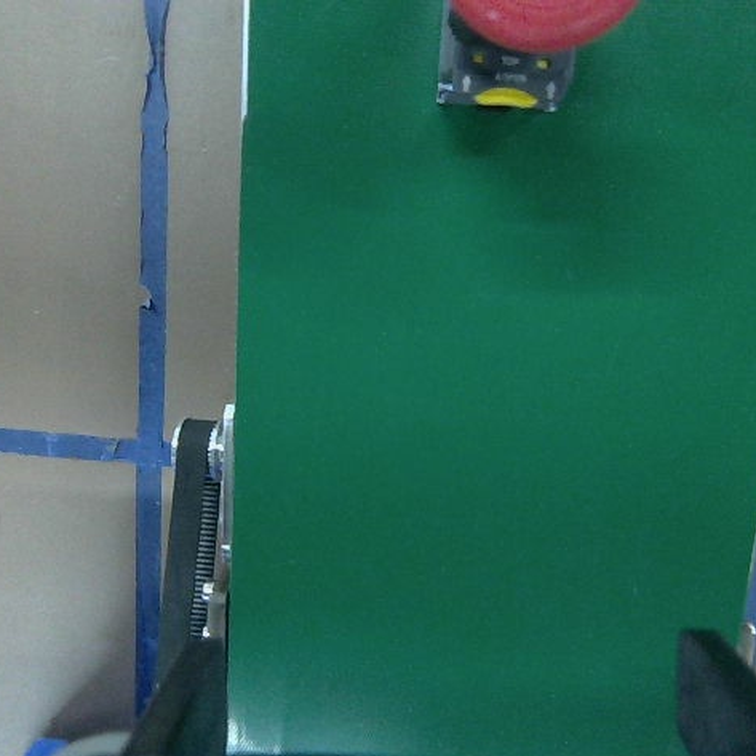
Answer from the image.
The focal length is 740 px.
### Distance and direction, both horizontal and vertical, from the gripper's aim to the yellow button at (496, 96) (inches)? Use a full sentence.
The horizontal and vertical correction to target the yellow button at (496, 96) is 0.5 inches right and 4.9 inches up.

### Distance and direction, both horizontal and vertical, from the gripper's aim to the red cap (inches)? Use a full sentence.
The horizontal and vertical correction to target the red cap is 0.5 inches right and 5.0 inches up.

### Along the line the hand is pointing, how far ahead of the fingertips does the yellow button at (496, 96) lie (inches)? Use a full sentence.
Moving straight along its axis, the tool tip reaches the level of the yellow button at (496, 96) after 1.3 inches.

